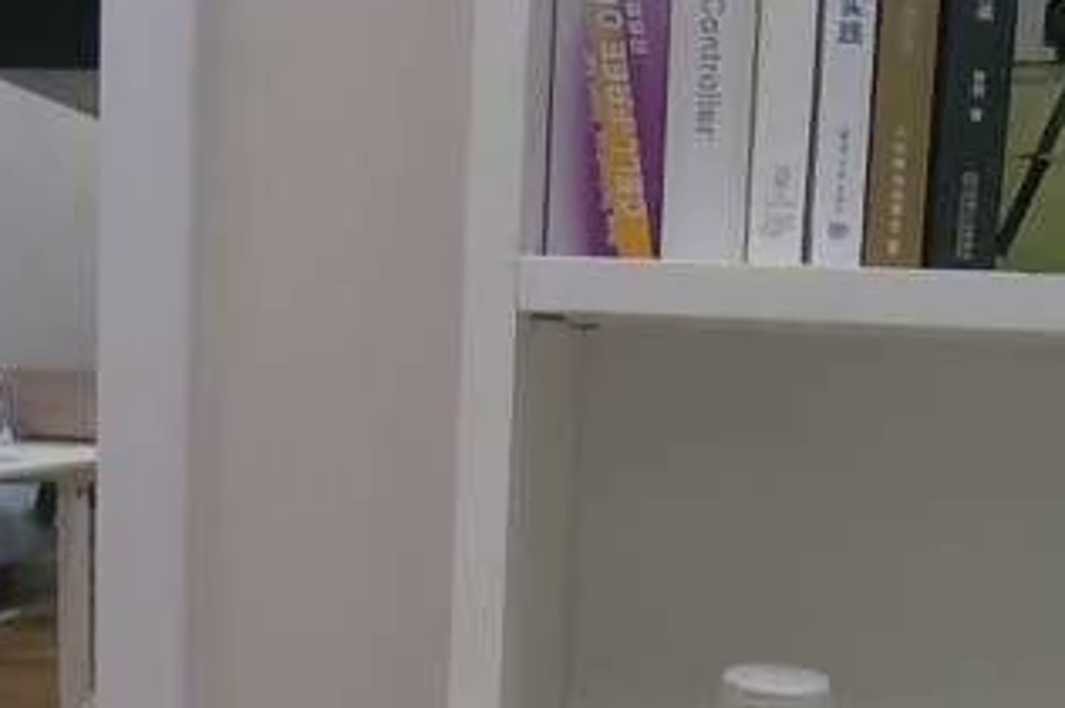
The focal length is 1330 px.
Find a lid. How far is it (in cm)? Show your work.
Pixel: (770, 702)
Endpoints: (719, 704), (830, 704)
Size in the image = 830 - 719 = 111 px
True size ≈ 3.8 cm
Distance = focal length × true size / size in the image = 1330 × 3.8 / 111 = 45.5 cm
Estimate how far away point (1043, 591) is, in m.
0.65
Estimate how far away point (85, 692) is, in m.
3.65
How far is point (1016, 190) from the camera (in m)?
0.52
